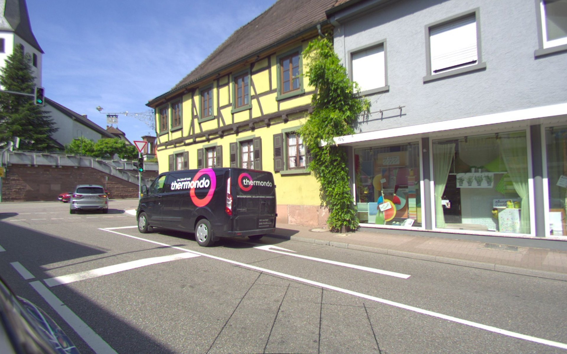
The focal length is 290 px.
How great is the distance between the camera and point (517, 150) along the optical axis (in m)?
6.98

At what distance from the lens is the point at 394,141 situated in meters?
8.45

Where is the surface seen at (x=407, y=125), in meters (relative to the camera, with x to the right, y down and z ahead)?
(3.46, -1.32, 7.96)

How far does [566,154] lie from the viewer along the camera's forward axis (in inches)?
269

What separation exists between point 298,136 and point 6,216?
49.4ft

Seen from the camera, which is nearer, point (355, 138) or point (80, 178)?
point (355, 138)

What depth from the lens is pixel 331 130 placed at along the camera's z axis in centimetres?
877

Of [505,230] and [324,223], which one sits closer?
[505,230]

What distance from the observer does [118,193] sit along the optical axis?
39634 millimetres

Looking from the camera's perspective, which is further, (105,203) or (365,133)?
(105,203)

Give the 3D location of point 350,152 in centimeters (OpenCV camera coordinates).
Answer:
(221, -72, 908)

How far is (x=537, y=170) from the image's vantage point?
254 inches

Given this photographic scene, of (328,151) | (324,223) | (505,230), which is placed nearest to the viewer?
(505,230)

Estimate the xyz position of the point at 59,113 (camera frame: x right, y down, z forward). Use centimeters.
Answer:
(-3550, -981, 4766)

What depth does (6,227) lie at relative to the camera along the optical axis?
1040cm

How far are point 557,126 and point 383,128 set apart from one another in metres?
3.81

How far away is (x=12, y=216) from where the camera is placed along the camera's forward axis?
14764 mm

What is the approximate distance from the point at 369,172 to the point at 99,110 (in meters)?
16.0

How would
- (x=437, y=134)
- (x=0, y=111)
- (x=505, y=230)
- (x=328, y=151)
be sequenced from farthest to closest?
(x=0, y=111), (x=328, y=151), (x=437, y=134), (x=505, y=230)

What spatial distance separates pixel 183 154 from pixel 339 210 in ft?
34.2

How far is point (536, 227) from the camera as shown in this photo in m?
6.59

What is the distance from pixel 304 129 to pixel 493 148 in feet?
16.9

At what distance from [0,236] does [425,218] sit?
12225mm
